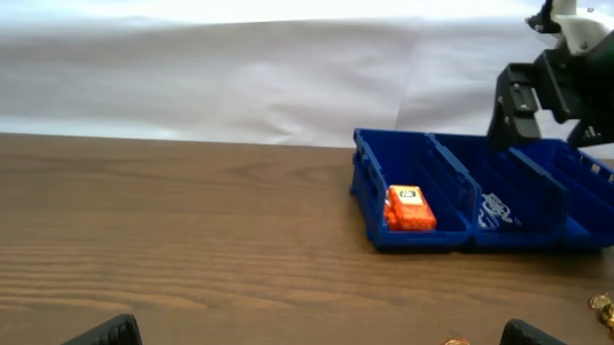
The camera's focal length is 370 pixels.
the blue plastic three-compartment tray at 530,196 forward offset from fingertips along the tool axis: 33cm.
lateral gap from the gripper to the blue plastic three-compartment tray at 530,196: Right: 23cm.
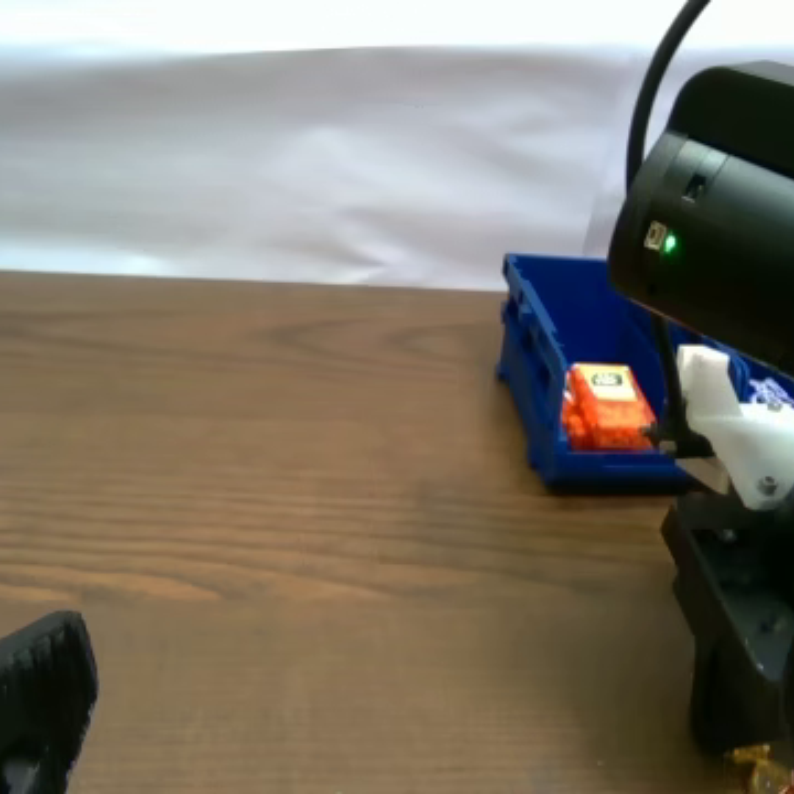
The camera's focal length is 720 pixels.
the blue plastic three-compartment tray at 574,323 forward offset from fingertips along the tool axis: 41cm.
lateral gap from the gripper to the blue plastic three-compartment tray at 574,323: Right: 8cm.
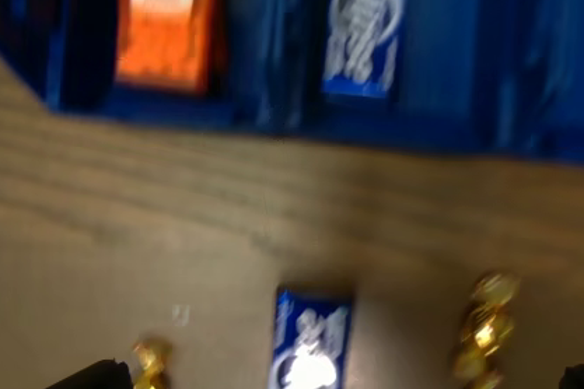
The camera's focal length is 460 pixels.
the dark blue mint tin at 313,316 forward offset from fingertips along the tool axis: 9cm.
lateral gap from the gripper to the orange box at 172,37: Left: 7cm.
